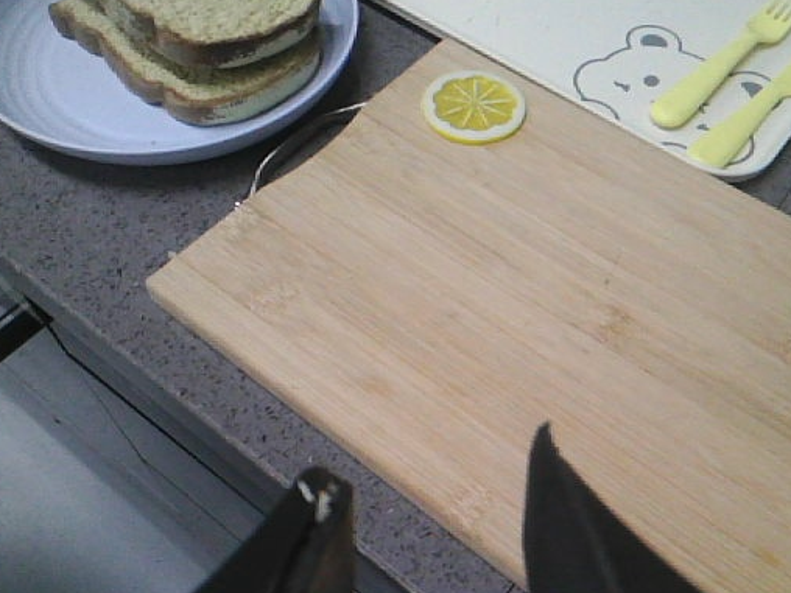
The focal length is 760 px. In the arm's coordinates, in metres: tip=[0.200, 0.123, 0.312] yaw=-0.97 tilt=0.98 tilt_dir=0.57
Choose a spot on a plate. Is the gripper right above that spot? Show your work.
Plate: at (49, 89)
Where the gripper would land: below the picture
Offset right in the picture ≈ -0.212 m
Offset up in the picture ≈ 0.324 m
Picture right, in the arm's axes = (cos(yaw), sin(yaw)) = (cos(-0.97), sin(-0.97)) = (0.565, -0.825)
Picture up, in the arm's axes = (-sin(yaw), cos(yaw)) = (0.825, 0.565)
Move = offset right × picture right + offset up × picture up = -0.212 × (0.565, -0.825) + 0.324 × (0.825, 0.565) = (0.148, 0.358) m
Goal = tip + move = (0.200, 0.123) + (0.148, 0.358) = (0.348, 0.481) m
Distance to move = √(0.148² + 0.358²) = 0.387 m
Lined up (within 0.02 m)? 0.387 ≥ 0.02, so no
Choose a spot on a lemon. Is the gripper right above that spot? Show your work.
Lemon: at (472, 108)
Where the gripper would land: below the picture
Offset right in the picture ≈ 0.032 m
Offset up in the picture ≈ 0.300 m
Picture right, in the arm's axes = (cos(yaw), sin(yaw)) = (cos(-0.97), sin(-0.97)) = (0.565, -0.825)
Picture up, in the arm's axes = (-sin(yaw), cos(yaw)) = (0.825, 0.565)
Move = offset right × picture right + offset up × picture up = 0.032 × (0.565, -0.825) + 0.300 × (0.825, 0.565) = (0.266, 0.143) m
Goal = tip + move = (0.200, 0.123) + (0.266, 0.143) = (0.466, 0.266) m
Distance to move = √(0.266² + 0.143²) = 0.302 m
Lined up (within 0.02 m)? 0.302 ≥ 0.02, so no
